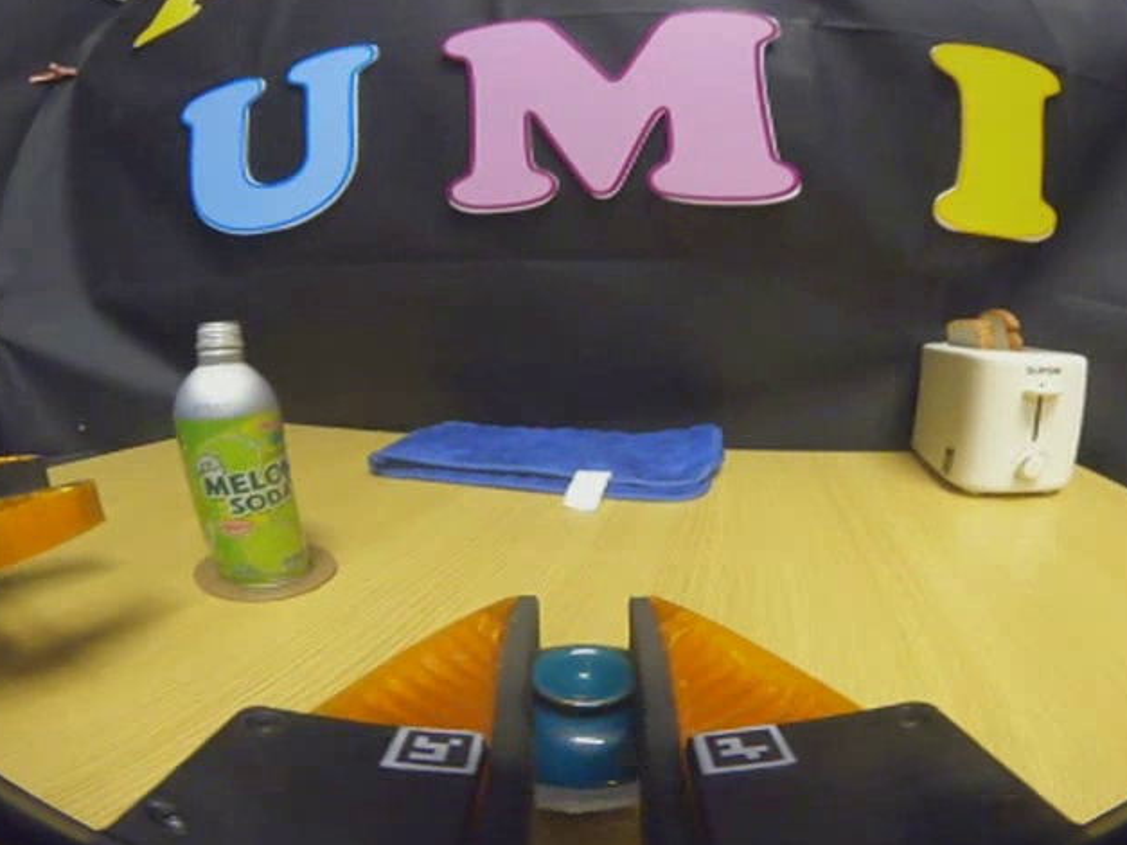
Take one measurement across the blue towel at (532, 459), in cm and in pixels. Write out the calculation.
True size: about 33.8 cm
Edges: (371, 457), (719, 462)
Size in pixels = sqrt((719 - 371)^2 + (462 - 457)^2) = 348 px
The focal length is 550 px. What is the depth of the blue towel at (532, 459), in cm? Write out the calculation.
Distance = focal length * true size / size in pixels = 550 * 33.8 / 348 = 53.4 cm
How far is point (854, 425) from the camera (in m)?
0.562
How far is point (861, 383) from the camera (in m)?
0.540
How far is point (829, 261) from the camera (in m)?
0.489
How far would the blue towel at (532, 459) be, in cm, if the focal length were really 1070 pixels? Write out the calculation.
Distance = focal length * true size / size in pixels = 1070 * 33.8 / 348 = 103.9 cm
